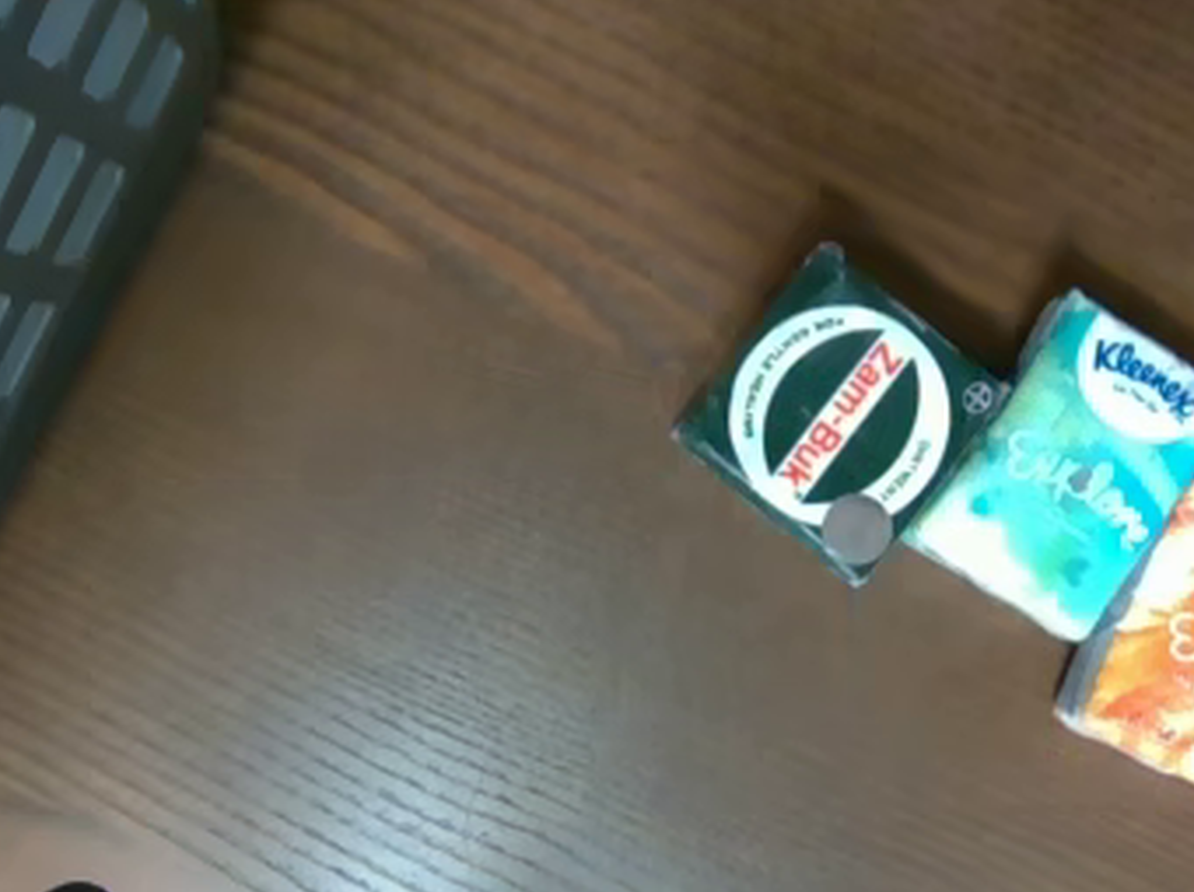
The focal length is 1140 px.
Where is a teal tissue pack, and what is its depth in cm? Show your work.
Pixel: (1045, 519)
Edges: (992, 593), (1154, 343)
Span in the image = sqrt((1154 - 992)^2 + (593 - 343)^2) = 298 px
Real span: about 7.3 cm
Distance = focal length * real span / span in the image = 1140 * 7.3 / 298 = 27.9 cm
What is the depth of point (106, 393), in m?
0.312
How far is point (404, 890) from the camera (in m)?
0.320
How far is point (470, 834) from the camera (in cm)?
31.8
